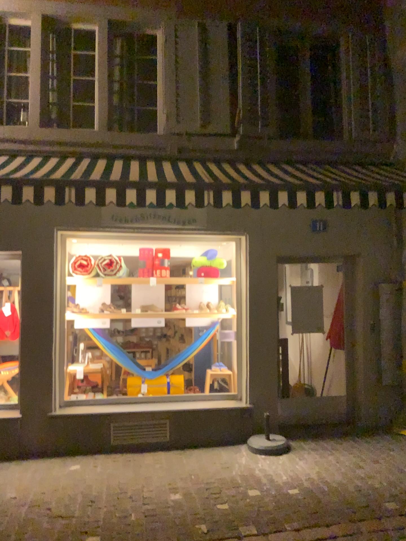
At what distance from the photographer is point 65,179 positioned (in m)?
3.97

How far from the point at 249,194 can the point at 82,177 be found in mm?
1512

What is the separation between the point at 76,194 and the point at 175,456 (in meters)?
2.90

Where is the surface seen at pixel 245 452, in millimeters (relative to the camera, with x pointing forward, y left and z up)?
(4785, -455, -1981)

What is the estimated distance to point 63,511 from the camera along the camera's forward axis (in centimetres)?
362

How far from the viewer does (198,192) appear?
3.99 m

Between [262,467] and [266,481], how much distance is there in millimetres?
316

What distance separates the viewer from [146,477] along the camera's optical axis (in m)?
4.23

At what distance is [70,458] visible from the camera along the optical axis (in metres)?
4.81

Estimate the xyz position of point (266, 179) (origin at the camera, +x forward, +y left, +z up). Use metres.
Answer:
(4.38, -0.62, 0.82)

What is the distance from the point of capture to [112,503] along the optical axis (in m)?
3.75

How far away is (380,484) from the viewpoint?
157 inches

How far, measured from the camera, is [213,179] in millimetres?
4328

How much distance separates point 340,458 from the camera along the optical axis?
15.0 feet

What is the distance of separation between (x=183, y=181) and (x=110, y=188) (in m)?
0.70

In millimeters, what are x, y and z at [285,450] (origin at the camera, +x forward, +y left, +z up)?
(4730, -869, -1936)
